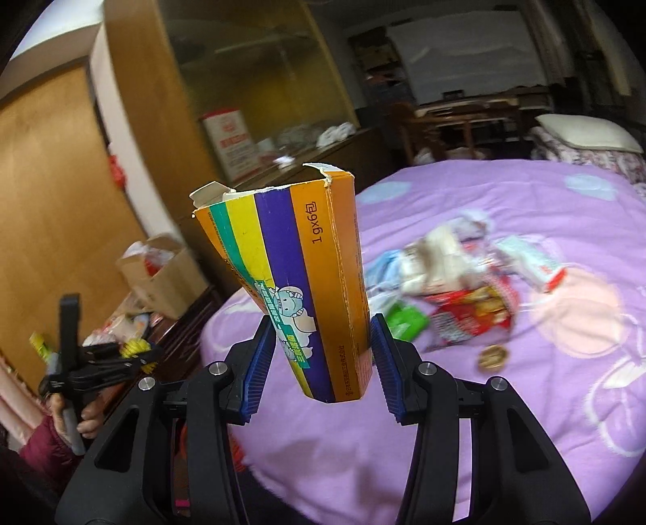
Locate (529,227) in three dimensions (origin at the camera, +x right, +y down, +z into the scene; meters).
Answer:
(0.347, -0.051, 0.313)

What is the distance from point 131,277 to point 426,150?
167.5cm

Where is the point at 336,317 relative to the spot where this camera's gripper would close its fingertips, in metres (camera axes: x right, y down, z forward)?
(0.004, -0.014, -0.036)

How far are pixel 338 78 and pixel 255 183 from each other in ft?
3.78

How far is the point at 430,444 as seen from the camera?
0.05m

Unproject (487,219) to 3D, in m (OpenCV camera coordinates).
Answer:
(0.244, -0.057, 0.312)

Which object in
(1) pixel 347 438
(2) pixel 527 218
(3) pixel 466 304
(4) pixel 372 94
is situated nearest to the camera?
(1) pixel 347 438

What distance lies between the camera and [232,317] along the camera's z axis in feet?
1.42

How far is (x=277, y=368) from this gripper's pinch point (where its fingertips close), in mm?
212

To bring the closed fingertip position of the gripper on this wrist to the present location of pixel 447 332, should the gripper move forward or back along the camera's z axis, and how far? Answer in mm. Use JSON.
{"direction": "forward", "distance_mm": 99}

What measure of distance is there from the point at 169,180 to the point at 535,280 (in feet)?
3.20

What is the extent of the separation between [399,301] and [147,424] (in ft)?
0.81

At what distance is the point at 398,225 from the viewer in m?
0.48

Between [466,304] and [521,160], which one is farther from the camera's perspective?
[521,160]

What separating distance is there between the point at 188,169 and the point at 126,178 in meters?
0.58

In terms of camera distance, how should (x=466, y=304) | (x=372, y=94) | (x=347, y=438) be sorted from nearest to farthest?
(x=347, y=438) < (x=466, y=304) < (x=372, y=94)

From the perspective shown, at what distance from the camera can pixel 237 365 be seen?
0.268 ft

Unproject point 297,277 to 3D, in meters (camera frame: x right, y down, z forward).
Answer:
(-0.009, 0.007, 0.086)

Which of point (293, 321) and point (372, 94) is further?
point (372, 94)

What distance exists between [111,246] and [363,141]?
131.9cm

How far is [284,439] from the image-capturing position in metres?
0.21

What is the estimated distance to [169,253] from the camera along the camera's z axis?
82.9 centimetres

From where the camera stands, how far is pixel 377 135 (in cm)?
128.2

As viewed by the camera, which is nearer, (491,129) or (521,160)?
(521,160)

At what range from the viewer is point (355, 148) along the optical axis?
1.02 m

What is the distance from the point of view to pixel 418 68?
2310mm

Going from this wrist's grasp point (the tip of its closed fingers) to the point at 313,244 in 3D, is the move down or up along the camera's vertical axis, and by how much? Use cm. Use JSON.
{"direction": "up", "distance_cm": 4.1}
